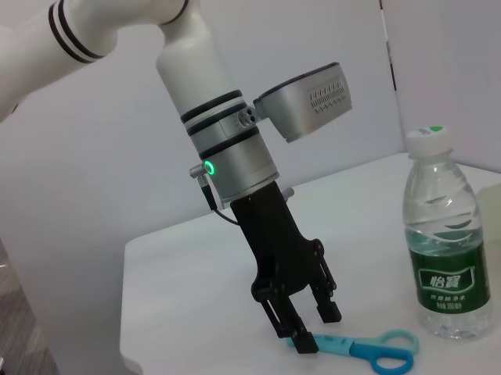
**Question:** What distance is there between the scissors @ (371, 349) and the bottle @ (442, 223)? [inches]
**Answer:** ~5.0 inches

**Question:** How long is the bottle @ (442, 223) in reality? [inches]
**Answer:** ~7.1 inches

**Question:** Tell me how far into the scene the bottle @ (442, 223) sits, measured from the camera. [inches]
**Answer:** ~14.9 inches

